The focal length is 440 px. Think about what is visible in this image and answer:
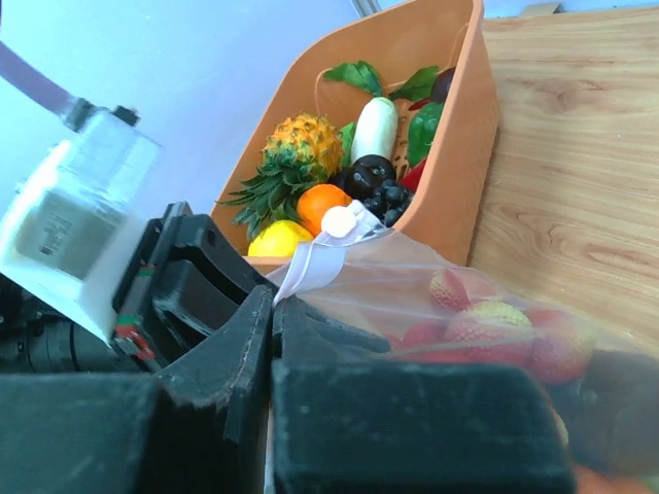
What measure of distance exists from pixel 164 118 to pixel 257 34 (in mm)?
232

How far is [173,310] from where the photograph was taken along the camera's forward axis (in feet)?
0.503

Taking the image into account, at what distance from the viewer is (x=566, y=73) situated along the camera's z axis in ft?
1.908

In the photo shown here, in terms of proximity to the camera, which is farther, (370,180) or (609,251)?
(370,180)

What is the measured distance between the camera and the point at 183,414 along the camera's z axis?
0.041 metres

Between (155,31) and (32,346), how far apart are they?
2.127 ft

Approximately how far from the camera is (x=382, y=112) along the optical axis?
61.6 centimetres

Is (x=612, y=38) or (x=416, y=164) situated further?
(x=612, y=38)

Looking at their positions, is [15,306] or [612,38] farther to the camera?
[612,38]

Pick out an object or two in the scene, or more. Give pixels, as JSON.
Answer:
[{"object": "strawberries", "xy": [489, 324]}]

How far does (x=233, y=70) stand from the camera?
30.74 inches

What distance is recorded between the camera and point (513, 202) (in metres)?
0.515

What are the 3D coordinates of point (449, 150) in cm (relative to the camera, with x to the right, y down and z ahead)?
(10.6, -8.6, 40.2)

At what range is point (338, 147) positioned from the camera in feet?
1.809

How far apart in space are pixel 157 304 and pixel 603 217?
1.462 ft

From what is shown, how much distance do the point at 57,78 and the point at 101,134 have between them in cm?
63.0

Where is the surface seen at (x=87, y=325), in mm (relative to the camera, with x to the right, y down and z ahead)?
(-86, 28, 149)

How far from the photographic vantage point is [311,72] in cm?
64.7
